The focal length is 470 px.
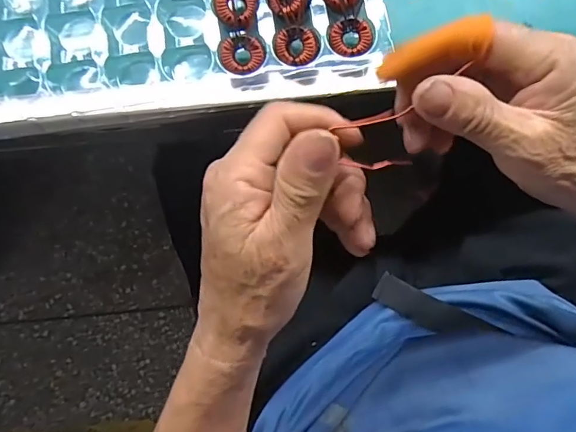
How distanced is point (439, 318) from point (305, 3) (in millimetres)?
260

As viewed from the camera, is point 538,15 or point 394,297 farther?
point 394,297

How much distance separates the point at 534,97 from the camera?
193mm

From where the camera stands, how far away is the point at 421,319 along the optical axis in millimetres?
383

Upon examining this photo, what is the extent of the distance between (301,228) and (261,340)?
0.209ft

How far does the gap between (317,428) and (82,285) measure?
31.99 inches

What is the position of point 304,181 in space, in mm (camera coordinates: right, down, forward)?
(7, -14, 187)

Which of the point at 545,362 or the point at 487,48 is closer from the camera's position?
the point at 487,48

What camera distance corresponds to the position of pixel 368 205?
0.246 metres

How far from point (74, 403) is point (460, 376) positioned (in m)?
0.905

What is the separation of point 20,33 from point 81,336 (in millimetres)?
844

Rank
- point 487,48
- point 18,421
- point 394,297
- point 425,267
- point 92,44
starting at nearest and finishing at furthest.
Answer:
point 487,48, point 92,44, point 394,297, point 425,267, point 18,421

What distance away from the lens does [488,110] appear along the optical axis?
0.191 m

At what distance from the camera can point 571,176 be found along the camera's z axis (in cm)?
19.9

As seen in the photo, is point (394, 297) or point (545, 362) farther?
point (394, 297)

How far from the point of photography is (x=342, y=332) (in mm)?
418

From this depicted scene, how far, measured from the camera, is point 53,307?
3.395ft

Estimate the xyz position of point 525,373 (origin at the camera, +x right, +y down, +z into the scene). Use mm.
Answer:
(155, 101, 302)

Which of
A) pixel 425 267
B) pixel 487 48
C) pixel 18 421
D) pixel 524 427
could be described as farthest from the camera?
pixel 18 421

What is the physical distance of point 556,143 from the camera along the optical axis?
0.633 ft

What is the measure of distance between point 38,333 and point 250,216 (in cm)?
98.1

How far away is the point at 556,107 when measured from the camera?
190mm

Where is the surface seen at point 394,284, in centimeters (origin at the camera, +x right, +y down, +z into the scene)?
(9.2, 5.7, 40.0)
